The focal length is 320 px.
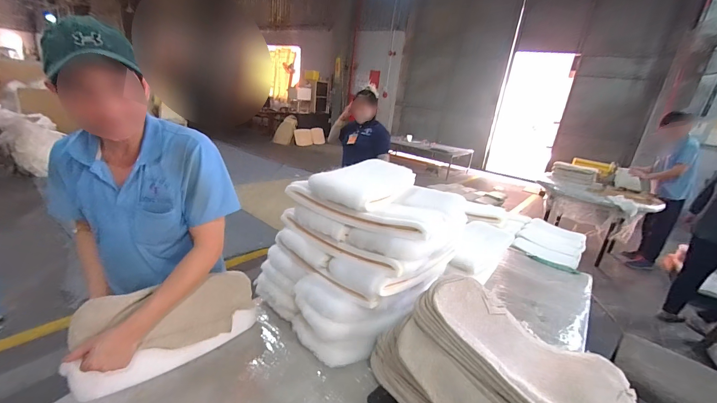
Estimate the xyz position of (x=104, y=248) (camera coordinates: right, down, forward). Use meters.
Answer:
(-0.701, 0.131, 0.875)

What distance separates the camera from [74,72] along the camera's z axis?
0.628 meters

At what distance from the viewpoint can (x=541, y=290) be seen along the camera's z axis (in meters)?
1.539

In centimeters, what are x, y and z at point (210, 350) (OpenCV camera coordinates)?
(-43.6, 44.0, 93.9)

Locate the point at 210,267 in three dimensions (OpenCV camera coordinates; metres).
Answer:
(-0.411, 0.183, 0.884)

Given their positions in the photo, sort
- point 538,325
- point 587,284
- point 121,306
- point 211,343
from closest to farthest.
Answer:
point 121,306 → point 211,343 → point 538,325 → point 587,284

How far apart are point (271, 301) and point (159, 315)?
0.355m

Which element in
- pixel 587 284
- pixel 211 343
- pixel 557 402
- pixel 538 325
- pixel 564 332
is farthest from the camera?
pixel 587 284

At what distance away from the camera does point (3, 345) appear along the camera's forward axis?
1799 millimetres

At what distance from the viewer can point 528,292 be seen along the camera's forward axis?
5.118ft

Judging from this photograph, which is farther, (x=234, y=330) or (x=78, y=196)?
(x=234, y=330)

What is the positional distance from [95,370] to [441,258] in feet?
3.096

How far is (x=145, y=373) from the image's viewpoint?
0.816 meters

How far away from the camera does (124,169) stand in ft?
2.763

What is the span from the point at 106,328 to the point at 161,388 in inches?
8.46

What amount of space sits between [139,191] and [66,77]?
0.948 feet

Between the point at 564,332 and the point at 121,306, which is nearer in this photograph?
the point at 121,306

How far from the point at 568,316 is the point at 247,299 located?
133.0 centimetres

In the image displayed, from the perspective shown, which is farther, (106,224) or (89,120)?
(106,224)

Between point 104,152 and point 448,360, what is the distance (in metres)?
0.987

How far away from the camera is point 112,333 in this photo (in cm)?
74.6

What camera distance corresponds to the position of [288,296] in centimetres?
103.8

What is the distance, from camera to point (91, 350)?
0.724 m
